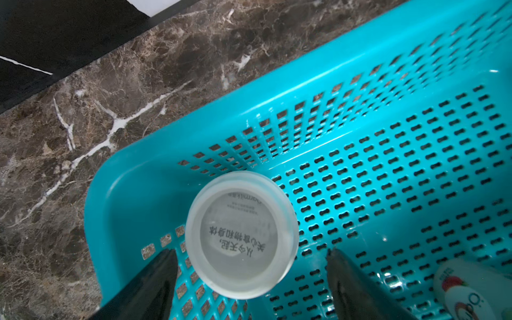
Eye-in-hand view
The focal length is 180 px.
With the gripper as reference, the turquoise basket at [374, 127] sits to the right.
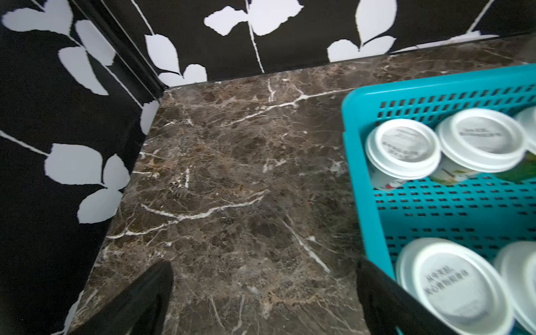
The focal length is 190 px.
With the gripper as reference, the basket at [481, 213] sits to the right.
